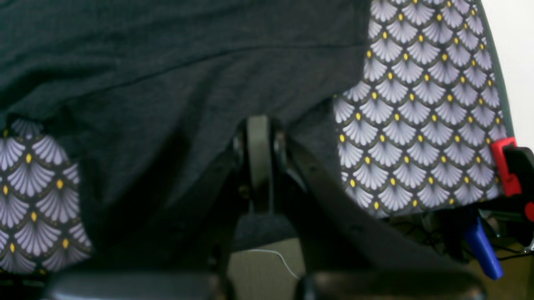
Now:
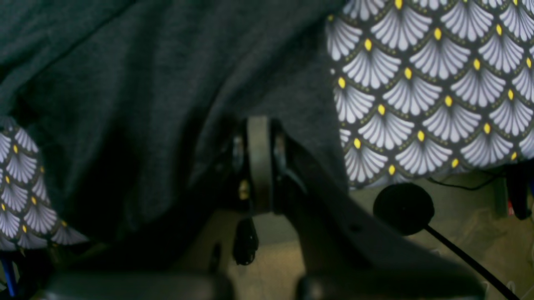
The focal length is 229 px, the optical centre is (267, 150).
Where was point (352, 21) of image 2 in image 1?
[348, 100]
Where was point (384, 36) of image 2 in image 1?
[367, 113]
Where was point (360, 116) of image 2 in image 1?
[354, 163]
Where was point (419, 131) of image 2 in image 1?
[392, 178]
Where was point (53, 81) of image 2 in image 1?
[107, 102]
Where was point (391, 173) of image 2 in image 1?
[376, 208]
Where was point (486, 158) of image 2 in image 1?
[433, 201]
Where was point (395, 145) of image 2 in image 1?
[377, 186]
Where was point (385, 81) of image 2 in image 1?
[369, 141]
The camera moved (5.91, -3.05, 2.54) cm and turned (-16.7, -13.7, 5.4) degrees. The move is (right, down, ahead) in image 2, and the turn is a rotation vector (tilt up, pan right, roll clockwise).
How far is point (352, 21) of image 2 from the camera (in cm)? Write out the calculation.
Same point in image 1: (348, 100)
Lens distortion: small
With the camera's turn undone = (348, 100) rotated by (16.7, 13.7, -5.4) degrees = (423, -3)
Parallax in x = 423 - 352 = 71 px
Pixels from centre = 423 - 267 = 156 px
Depth = (focal length * move right - pixels from centre * move ahead) / parallax = (229 * 5.91 - 156 * 2.54) / 71 = (1353.39 - 396.24) / 71 = 957.15 / 71 = 13.5 cm
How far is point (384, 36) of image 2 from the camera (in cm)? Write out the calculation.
Same point in image 1: (367, 113)
Lens distortion: small
With the camera's turn undone = (367, 113) rotated by (16.7, 13.7, -5.4) degrees = (450, 10)
Parallax in x = 450 - 384 = 66 px
Pixels from centre = 450 - 267 = 183 px
Depth = (focal length * move right - pixels from centre * move ahead) / parallax = (229 * 5.91 - 183 * 2.54) / 66 = (1353.39 - 464.82) / 66 = 888.57 / 66 = 13.5 cm
